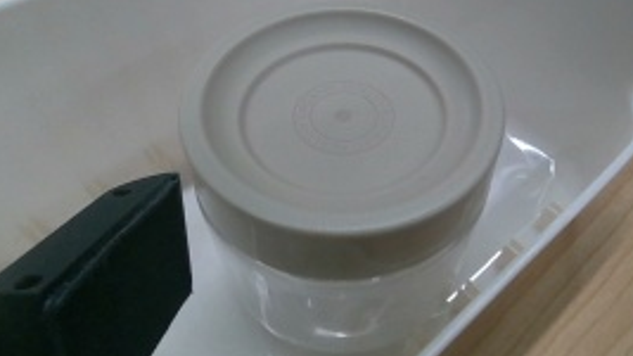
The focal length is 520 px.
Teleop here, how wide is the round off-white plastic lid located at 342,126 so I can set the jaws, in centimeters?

7.5 cm

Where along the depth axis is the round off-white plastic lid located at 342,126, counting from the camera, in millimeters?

126 mm

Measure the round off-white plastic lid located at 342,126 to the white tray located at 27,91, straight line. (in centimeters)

10.6 cm

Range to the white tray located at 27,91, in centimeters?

15.9 cm

